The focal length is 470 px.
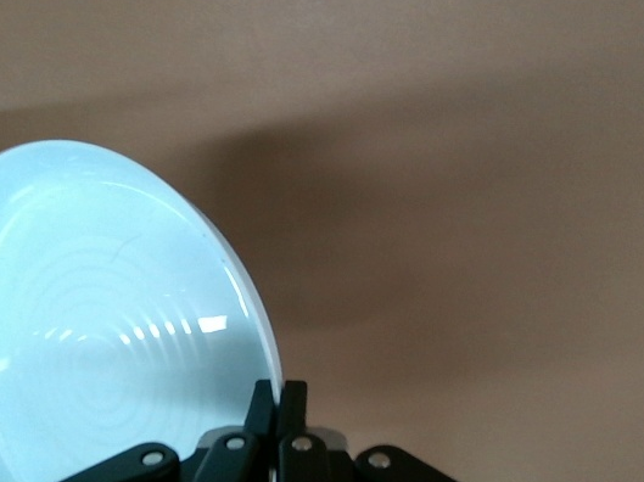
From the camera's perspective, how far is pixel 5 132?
421 mm

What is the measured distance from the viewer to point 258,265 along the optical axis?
1.505 ft

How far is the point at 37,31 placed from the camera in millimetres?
389

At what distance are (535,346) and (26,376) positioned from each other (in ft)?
1.459

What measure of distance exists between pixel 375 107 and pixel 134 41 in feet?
0.688

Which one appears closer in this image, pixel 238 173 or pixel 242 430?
pixel 242 430

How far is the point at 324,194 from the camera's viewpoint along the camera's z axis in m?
0.430

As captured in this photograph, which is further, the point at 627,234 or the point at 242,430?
the point at 627,234

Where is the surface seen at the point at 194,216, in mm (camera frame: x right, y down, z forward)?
(-48, -9, 174)

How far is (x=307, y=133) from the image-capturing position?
1.349 feet

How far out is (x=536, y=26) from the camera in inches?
14.68

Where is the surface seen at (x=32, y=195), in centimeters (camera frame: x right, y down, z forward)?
(-11.8, -1.9, 18.8)

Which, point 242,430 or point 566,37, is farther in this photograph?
point 566,37

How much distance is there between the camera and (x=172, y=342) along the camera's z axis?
0.194 meters

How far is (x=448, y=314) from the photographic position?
470 mm

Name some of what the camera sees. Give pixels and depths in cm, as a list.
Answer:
- tilted plate (82, 346): 20.1 cm

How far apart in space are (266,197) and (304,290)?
101 mm

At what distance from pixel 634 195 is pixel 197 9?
1.341 feet
